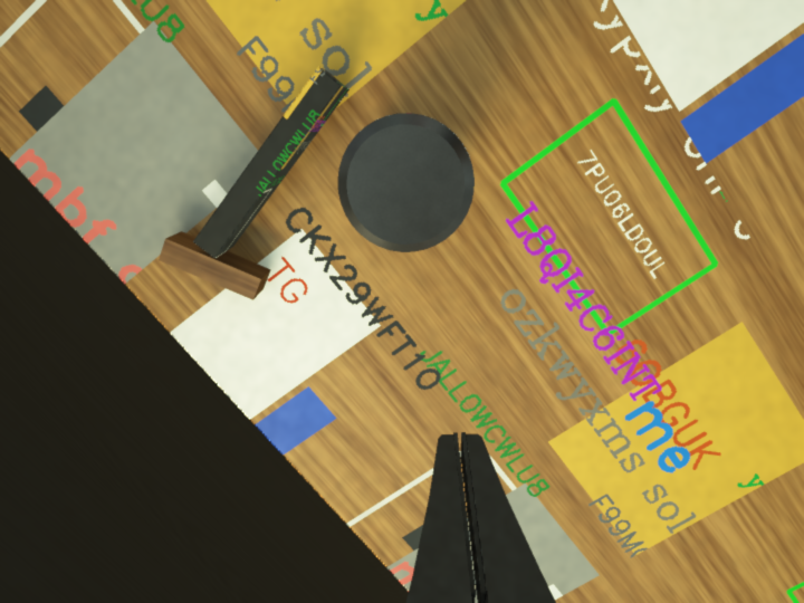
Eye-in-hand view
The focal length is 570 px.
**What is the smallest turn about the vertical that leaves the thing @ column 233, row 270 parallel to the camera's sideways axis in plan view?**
24 deg.

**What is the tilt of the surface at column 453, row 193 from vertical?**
90 deg.

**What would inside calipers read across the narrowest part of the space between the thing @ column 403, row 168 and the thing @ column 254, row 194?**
28 mm.

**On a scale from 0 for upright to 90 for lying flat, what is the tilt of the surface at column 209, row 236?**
90 deg.

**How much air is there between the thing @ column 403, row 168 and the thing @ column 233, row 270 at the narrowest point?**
85 mm.

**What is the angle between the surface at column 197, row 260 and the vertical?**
90 deg.

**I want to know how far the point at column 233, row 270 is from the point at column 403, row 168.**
166 mm.

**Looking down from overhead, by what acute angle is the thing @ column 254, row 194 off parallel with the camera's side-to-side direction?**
51 deg.

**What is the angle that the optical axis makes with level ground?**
73 deg.

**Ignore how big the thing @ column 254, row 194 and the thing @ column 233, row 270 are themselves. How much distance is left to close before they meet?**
4 mm.

